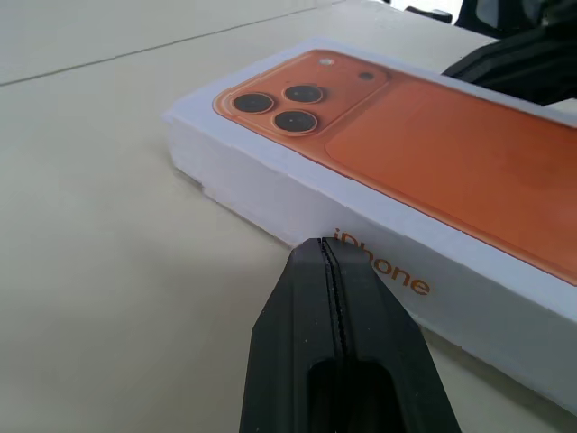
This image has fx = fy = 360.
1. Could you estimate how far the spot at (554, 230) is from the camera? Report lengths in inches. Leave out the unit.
4
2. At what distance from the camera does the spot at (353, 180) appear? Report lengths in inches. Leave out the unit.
4
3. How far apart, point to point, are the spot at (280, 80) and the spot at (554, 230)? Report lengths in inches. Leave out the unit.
4
